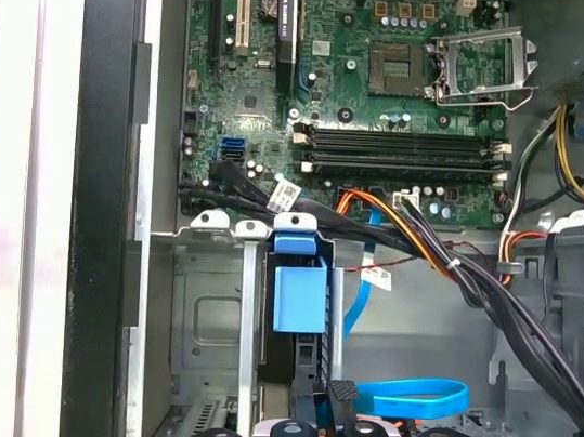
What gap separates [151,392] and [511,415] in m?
0.254

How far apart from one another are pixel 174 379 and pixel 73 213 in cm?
19.8

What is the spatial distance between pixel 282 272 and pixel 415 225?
0.133m

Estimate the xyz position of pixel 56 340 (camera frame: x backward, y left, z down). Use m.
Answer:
(-0.314, 0.175, 0.091)

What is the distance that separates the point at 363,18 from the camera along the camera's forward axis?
0.333 meters

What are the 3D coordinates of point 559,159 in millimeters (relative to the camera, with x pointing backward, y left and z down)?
(-306, -192, -42)

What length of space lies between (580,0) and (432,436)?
0.945 ft

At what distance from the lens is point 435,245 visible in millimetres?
265

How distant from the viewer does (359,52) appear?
33.0 centimetres

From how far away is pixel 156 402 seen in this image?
0.257 meters

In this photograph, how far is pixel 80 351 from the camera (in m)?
0.149

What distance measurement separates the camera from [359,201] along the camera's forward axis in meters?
0.297

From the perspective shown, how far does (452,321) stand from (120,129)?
28.2 centimetres

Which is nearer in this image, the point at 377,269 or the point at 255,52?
the point at 377,269

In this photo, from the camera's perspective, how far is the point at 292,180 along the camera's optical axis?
1.041 feet

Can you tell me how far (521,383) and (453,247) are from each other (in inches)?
4.14

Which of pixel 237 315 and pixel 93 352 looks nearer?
pixel 93 352

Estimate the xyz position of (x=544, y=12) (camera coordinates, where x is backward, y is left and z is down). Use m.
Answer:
(-0.302, -0.177, -0.144)

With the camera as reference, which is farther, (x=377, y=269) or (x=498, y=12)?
(x=498, y=12)

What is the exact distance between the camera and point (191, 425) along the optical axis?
255 millimetres

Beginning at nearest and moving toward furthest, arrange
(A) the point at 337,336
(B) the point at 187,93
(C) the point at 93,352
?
(C) the point at 93,352
(A) the point at 337,336
(B) the point at 187,93

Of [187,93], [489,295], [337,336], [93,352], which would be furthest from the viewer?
[187,93]

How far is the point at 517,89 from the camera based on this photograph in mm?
307
